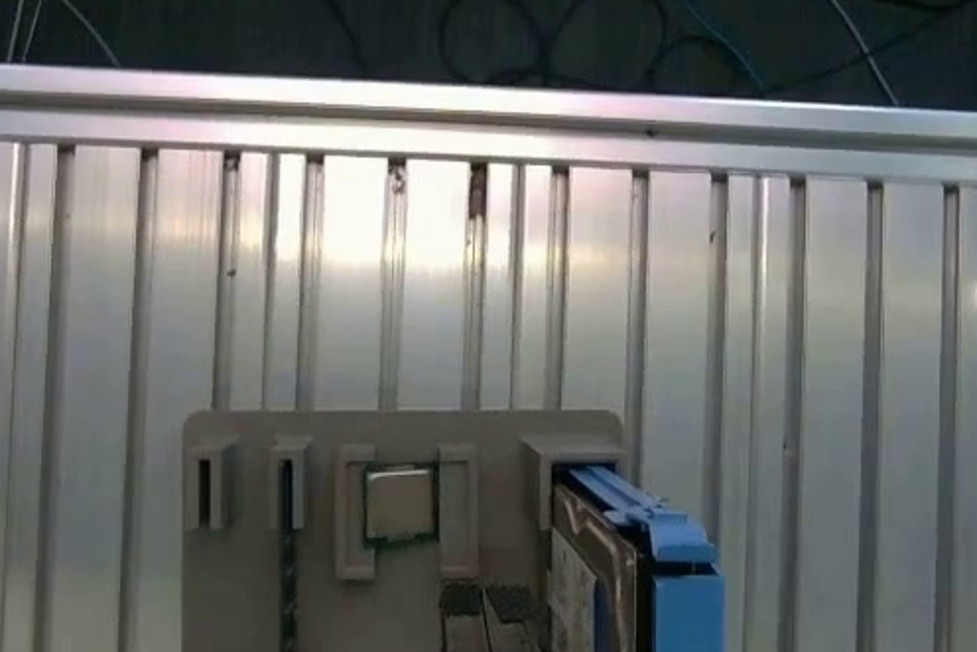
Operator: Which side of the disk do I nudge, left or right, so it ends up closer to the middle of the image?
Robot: Right.
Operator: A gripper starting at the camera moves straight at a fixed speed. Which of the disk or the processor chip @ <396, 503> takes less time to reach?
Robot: The disk.
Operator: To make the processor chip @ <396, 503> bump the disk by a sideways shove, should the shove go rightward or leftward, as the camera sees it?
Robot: Rightward.
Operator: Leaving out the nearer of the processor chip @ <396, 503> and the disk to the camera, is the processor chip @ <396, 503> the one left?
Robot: Yes.
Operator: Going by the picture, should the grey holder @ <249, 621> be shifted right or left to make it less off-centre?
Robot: Right.
